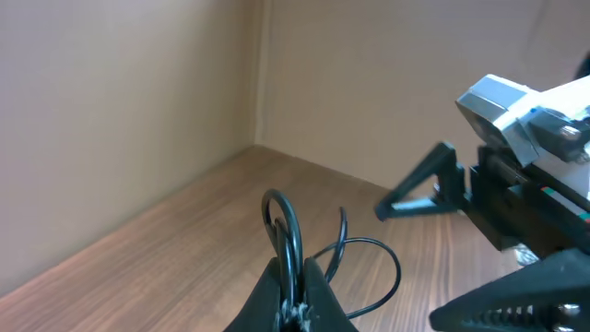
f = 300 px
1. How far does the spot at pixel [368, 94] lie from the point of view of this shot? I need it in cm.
82.0
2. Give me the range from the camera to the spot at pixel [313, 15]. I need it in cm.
80.6
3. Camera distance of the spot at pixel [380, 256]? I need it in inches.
25.4
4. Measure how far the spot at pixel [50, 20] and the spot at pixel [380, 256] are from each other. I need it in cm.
70.7
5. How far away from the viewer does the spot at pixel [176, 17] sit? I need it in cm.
61.3
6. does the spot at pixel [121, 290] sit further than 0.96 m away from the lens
no
